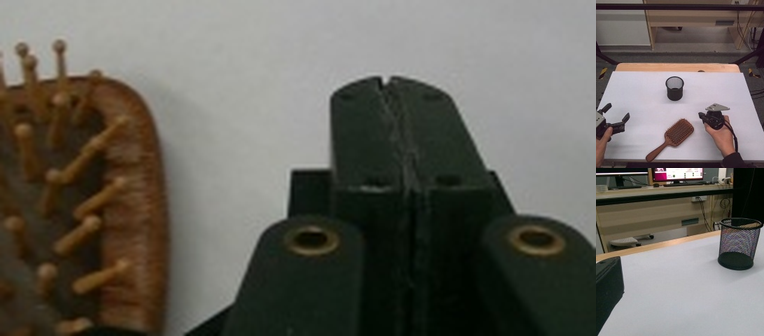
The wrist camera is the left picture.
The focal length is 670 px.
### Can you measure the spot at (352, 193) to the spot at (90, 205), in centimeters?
They're about 8.7 cm apart.

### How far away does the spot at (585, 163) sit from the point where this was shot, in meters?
0.153 m from the camera.

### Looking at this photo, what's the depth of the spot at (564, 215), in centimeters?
I'd estimate 14.9 cm.

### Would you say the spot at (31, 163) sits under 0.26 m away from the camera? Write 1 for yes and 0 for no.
1

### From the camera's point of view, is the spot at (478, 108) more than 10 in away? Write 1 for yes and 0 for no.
0

